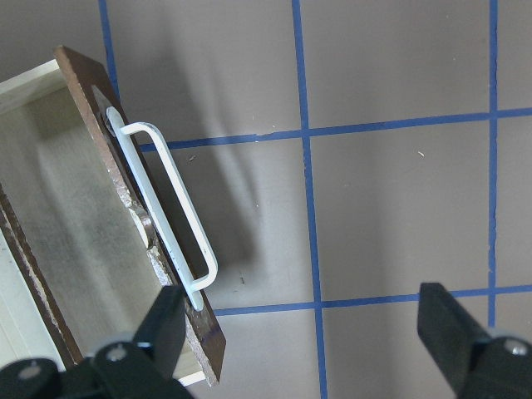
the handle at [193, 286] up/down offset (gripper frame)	8.7 cm down
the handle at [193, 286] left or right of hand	left
